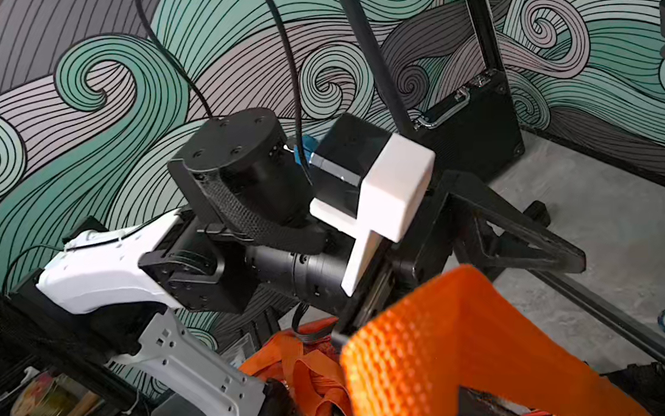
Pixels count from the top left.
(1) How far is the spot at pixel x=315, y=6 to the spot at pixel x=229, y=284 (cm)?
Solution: 60cm
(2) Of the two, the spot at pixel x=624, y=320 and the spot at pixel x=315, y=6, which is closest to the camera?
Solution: the spot at pixel x=624, y=320
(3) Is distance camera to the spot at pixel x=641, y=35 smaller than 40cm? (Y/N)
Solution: N
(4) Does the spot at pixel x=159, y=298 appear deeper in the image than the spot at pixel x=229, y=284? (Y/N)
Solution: Y
